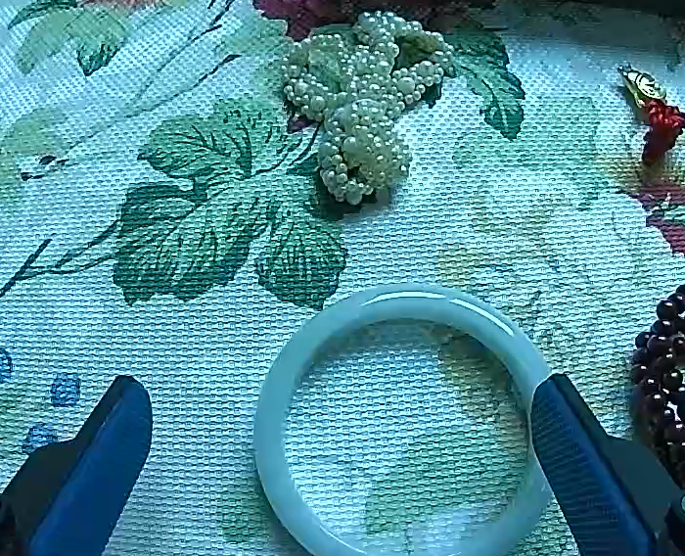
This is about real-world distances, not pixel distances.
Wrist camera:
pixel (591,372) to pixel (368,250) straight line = 6.5 cm
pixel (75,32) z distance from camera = 18.9 cm
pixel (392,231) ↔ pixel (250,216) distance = 3.8 cm
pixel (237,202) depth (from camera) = 16.1 cm
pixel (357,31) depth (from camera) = 17.7 cm
